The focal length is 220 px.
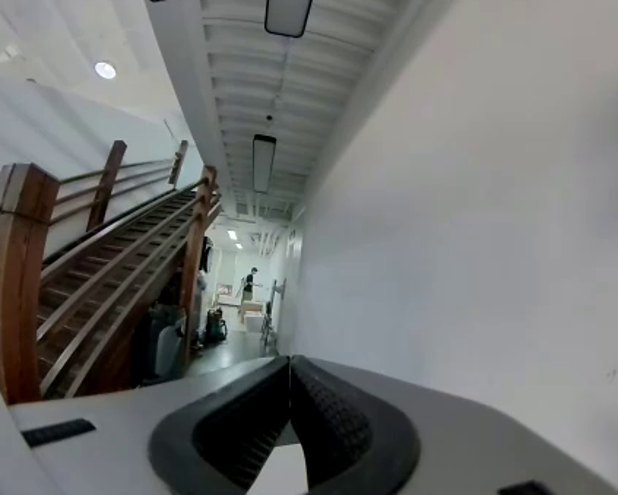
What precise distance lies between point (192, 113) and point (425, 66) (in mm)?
1802

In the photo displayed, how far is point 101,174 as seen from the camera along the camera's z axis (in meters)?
2.08

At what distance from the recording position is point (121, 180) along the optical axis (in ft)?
7.83

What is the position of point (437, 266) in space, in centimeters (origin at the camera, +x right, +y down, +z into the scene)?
(39.6, 5.6, 63.2)

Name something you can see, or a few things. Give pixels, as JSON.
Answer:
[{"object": "wooden staircase", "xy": [95, 272]}]

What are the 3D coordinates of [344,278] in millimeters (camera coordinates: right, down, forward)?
(231, 200, 1431)

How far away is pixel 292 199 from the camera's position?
10.952ft

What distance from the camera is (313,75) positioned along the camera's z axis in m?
1.36

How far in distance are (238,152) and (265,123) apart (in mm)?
630

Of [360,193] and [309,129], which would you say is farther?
[309,129]

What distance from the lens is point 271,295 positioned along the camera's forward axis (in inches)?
153.45

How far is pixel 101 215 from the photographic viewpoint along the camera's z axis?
2.15 meters

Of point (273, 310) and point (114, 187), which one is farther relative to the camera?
point (273, 310)

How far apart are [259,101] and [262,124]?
0.30m

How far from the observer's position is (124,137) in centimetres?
227.4

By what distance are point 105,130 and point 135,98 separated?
637mm

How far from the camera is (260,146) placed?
1.84 m

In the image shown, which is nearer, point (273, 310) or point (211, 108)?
point (211, 108)
